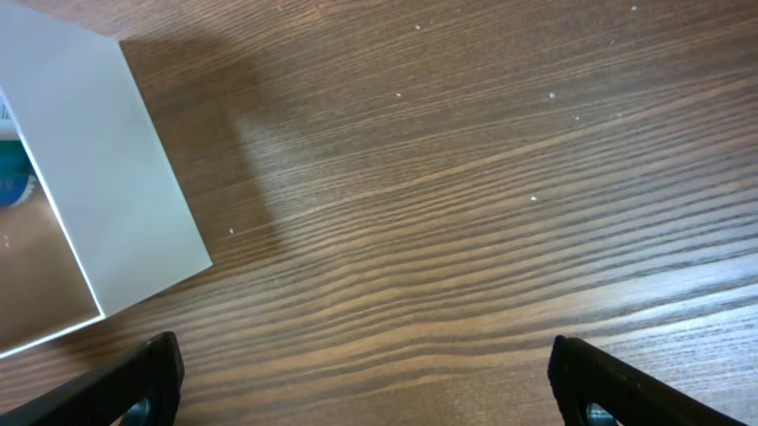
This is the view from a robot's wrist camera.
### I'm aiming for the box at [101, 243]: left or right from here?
left

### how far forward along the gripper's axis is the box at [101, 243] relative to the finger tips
11.3 centimetres

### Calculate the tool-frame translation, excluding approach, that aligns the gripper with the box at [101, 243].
15.3 centimetres to the left / 3.3 centimetres down

